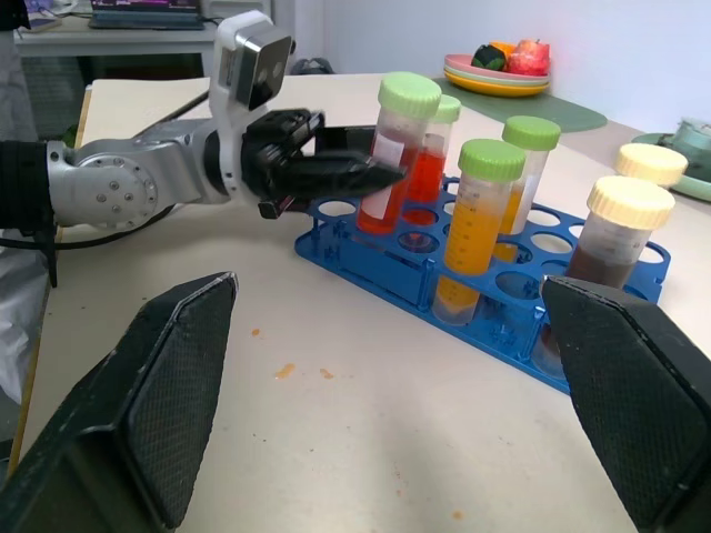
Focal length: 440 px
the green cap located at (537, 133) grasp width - 32 mm
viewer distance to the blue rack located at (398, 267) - 284 mm
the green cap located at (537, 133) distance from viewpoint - 261 mm
